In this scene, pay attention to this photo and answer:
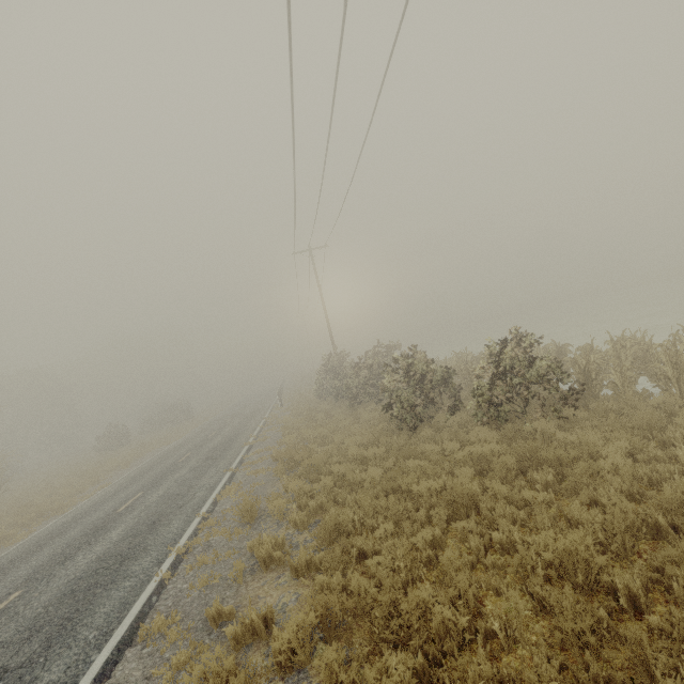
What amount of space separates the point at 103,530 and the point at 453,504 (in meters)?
10.5

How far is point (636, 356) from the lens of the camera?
1066 cm

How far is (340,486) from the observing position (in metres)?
9.45

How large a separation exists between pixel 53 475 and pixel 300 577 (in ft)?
104

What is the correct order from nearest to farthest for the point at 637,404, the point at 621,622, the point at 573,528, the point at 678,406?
1. the point at 621,622
2. the point at 573,528
3. the point at 678,406
4. the point at 637,404

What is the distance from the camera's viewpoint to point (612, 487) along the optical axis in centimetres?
573

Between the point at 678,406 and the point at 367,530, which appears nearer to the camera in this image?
the point at 367,530

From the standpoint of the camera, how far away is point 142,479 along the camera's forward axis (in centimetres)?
1609

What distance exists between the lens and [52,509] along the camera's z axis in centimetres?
1542

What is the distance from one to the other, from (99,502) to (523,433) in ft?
52.9

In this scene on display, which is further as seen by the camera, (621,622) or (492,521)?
(492,521)

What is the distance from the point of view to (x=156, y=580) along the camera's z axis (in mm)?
6797

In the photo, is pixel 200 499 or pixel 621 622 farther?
pixel 200 499

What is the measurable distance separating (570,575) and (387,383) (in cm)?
863

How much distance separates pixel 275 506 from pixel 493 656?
6.32 metres

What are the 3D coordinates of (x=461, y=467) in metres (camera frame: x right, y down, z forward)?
(2.91, 3.06, 8.34)

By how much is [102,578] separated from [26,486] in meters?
25.3

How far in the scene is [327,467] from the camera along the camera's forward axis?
1036cm

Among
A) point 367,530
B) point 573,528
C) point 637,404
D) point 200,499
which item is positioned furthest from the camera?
point 200,499

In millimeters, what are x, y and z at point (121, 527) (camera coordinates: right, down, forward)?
(-6614, 5557, 10250)
